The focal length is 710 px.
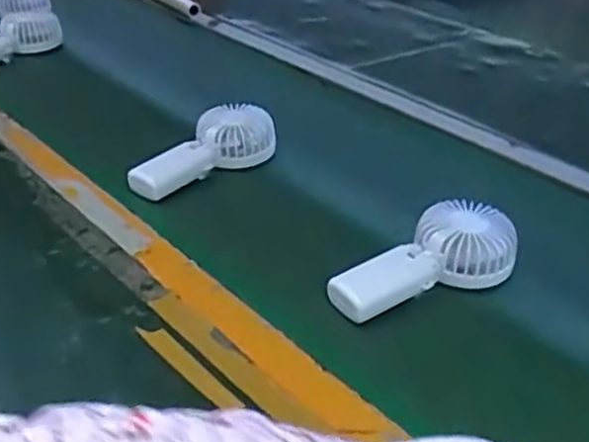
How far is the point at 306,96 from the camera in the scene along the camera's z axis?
3.129 feet

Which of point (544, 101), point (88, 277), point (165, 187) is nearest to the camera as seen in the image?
point (88, 277)

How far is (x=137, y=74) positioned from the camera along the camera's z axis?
118.0 cm

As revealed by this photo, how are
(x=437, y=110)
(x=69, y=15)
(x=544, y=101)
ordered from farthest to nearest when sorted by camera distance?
(x=69, y=15), (x=544, y=101), (x=437, y=110)

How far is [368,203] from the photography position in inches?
32.31

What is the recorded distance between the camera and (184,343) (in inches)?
21.17

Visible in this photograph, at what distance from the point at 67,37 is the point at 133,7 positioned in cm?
12.1

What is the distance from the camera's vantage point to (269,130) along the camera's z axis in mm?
780

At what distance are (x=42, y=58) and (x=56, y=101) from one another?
0.228 ft

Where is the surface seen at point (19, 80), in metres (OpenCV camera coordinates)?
(-0.393, -0.200, 1.007)

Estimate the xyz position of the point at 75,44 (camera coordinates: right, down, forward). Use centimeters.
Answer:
(-36.3, -29.1, 117.0)

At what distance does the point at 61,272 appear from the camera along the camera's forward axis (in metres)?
0.62

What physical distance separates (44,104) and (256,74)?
305 mm

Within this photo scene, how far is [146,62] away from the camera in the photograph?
1171 millimetres

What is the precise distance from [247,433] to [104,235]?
405mm

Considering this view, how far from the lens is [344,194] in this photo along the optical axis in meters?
0.80

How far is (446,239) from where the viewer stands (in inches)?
24.04

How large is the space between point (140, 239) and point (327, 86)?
421mm

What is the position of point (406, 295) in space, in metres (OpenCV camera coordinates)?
(0.092, 0.060, 0.585)

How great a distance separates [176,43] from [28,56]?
0.23 m

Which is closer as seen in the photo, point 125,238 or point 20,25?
point 125,238

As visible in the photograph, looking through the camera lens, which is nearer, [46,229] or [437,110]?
[46,229]
